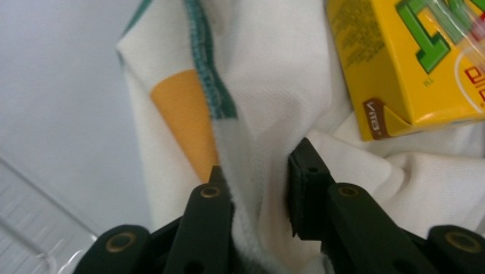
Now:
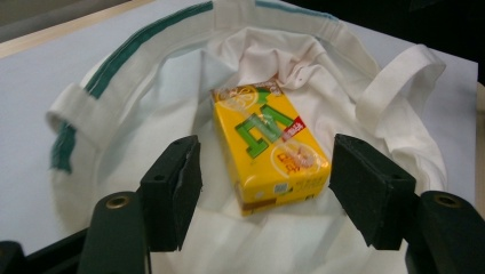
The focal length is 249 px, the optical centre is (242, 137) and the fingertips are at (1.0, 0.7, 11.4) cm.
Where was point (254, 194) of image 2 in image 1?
[413, 130]
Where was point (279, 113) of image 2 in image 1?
out of view
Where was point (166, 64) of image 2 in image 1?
out of view
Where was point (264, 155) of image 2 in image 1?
[444, 69]
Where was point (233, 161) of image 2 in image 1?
[396, 76]
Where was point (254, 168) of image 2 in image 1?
[431, 93]
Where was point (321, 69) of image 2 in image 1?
out of view
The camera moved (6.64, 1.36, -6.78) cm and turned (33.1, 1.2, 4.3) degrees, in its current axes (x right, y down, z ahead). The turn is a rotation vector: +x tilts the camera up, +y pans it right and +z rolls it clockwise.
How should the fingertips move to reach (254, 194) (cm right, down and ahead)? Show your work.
In image 1: (413, 130)
Lens distortion: small
With the camera's turn undone = (413, 130) rotated by (-33.1, -1.2, -4.3) degrees = (435, 272)
Disparity in x = 435 - 254 = 181 px
Pixels from centre = 435 - 242 = 193 px
Depth = (focal length * move right - pixels from centre * move ahead) / disparity = (249 * 6.64 - 193 * (-6.78)) / 181 = (1653.36 - (-1308.54)) / 181 = 2961.9 / 181 = 16.4 cm
Right of the camera = (x - centre x) * depth / focal length = (254 - 242) * 16.4 / 249 = 0.8 cm
Down from the camera = (y - centre y) * depth / focal length = (194 - 137) * 16.4 / 249 = 3.8 cm
Offset = (right, down, depth) - fingertips = (0.8, 3.8, 16.4) - (1.0, 0.7, 11.4) = (-0.2, 3.1, 5.0) cm
Between the fingers? no
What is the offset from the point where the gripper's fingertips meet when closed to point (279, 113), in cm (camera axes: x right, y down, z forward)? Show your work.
In image 1: out of view, so can't triangulate
Estimated depth: about 20.3 cm
Right of the camera = (x - centre x) * depth / focal length = (279 - 242) * 20.3 / 249 = 3.0 cm
Down from the camera = (y - centre y) * depth / focal length = (113 - 137) * 20.3 / 249 = -2.0 cm
Offset = (right, down, depth) - fingertips = (3.0, -2.0, 20.3) - (1.0, 0.7, 11.4) = (2.0, -2.7, 8.9) cm
Between the fingers? no
